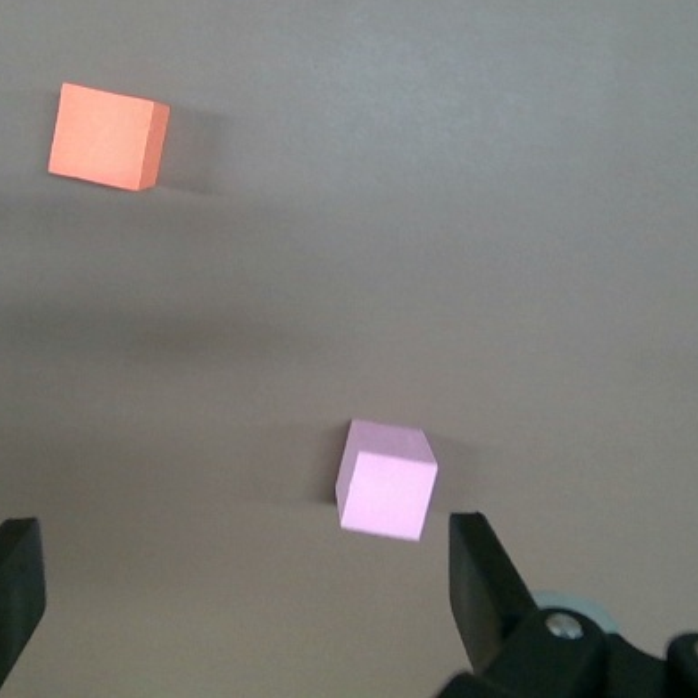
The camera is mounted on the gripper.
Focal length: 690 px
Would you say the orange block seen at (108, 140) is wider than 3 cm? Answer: Yes.
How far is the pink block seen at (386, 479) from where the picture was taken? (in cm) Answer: About 50.1 cm.
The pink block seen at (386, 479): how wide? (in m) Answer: 0.071 m
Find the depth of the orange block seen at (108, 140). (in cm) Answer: Looks like 45.6 cm.
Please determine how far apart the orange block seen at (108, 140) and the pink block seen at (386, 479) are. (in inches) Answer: The distance is about 12.1 in.
